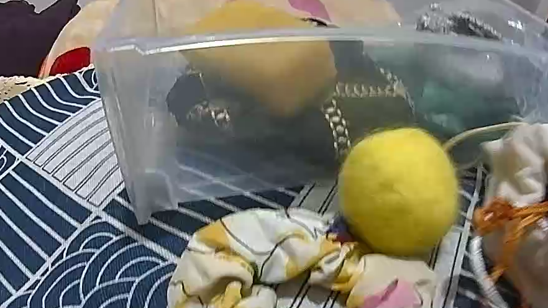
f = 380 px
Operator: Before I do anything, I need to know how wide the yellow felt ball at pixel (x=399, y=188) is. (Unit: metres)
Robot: That'd be about 0.041 metres.
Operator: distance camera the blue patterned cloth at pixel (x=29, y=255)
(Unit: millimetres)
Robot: It's roughly 126 millimetres from the lens.
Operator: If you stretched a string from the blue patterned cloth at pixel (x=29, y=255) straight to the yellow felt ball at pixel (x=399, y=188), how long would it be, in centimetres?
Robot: Estimated: 14.8 centimetres.
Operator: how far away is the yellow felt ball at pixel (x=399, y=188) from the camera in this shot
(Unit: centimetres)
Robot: I'd estimate 11.7 centimetres.
